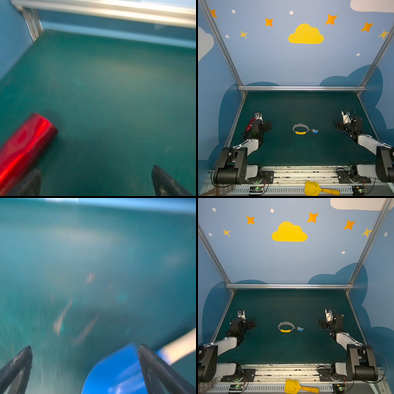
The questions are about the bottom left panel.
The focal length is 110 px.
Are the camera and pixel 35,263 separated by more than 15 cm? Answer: yes
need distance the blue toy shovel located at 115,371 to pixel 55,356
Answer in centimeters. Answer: 8.1
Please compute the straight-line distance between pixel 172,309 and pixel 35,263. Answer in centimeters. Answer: 26.3
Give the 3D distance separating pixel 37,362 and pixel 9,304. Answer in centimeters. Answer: 10.3
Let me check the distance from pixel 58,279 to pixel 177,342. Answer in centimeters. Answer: 20.3
